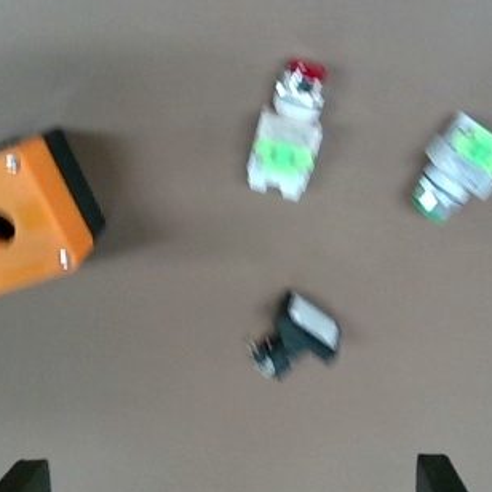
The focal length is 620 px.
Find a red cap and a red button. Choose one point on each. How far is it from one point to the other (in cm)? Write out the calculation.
Red cap: pixel (307, 71), depth ≈ 36.9 cm
Red button: pixel (286, 134), depth ≈ 37.6 cm
Offset in the image plane ≈ 3.9 cm
Depth offset = 37.6 − 36.9 = 0.7 cm
Total distance = √(offset in the image plane² + depth offset²) = √(3.9² + 0.7²) = 4.0 cm
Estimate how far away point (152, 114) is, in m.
0.400
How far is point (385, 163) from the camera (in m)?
0.408
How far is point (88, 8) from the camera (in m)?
0.376
